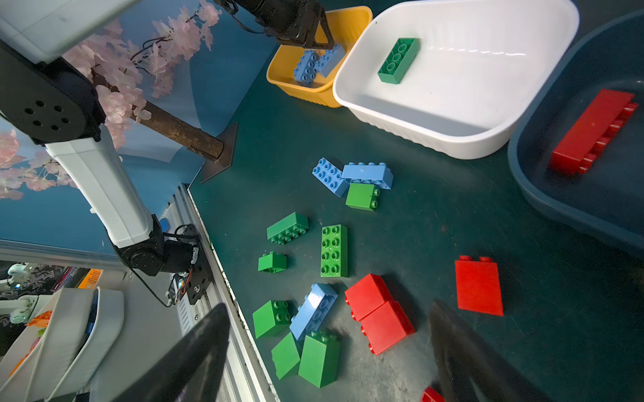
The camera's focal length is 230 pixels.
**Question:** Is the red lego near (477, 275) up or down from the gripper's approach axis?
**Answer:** down

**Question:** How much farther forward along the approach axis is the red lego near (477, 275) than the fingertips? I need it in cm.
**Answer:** approximately 7.9 centimetres

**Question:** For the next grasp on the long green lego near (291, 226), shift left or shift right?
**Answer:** left

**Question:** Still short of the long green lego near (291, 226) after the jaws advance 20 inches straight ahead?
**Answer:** no

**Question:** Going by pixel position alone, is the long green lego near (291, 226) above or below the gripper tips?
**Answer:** above

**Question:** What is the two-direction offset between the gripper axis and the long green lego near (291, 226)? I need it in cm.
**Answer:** 4.6 centimetres left; 12.6 centimetres down

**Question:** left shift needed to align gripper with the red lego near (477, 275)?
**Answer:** no

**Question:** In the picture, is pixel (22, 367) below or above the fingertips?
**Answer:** below

